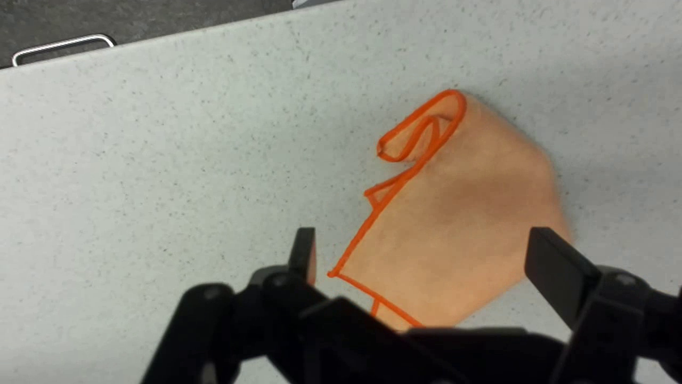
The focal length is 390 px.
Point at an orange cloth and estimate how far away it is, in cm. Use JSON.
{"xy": [434, 255], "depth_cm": 33.3}
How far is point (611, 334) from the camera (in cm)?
8.6
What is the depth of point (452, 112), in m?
0.272
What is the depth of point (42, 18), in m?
1.078
